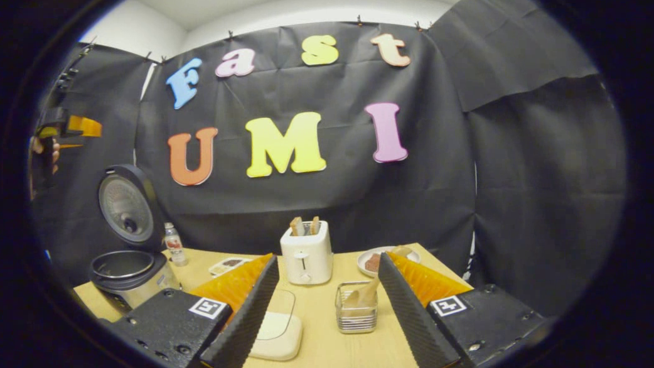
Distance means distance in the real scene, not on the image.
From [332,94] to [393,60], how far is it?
17.54 inches

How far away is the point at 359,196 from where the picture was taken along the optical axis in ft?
2.886

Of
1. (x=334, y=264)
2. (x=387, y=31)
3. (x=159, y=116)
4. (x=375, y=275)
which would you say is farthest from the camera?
(x=387, y=31)

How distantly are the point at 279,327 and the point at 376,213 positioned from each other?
2.306 feet

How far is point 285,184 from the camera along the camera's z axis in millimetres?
869

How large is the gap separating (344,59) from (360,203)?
2.842 ft

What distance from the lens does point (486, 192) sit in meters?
0.749

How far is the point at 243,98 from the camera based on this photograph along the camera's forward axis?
2.833 feet

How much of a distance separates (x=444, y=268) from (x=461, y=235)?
21.34 inches

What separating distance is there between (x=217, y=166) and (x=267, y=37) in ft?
3.025

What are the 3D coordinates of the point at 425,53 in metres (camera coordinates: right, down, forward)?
(0.588, -0.872, 0.840)

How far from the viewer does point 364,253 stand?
64.2 centimetres

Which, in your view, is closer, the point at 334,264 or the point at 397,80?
the point at 334,264

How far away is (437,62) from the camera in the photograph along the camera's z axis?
2.737 feet

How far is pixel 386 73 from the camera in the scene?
88.5cm

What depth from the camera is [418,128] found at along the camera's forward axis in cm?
88.6

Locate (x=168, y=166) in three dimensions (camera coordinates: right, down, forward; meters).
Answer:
(-0.827, -0.094, 0.807)

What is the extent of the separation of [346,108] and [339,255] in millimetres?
731

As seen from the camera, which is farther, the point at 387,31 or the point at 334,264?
the point at 387,31

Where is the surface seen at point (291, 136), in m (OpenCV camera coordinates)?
(-0.160, -0.243, 0.879)

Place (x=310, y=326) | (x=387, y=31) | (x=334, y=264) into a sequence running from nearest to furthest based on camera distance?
(x=310, y=326) < (x=334, y=264) < (x=387, y=31)

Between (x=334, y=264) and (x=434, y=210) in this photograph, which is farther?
(x=434, y=210)

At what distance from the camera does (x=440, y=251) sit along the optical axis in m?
0.877
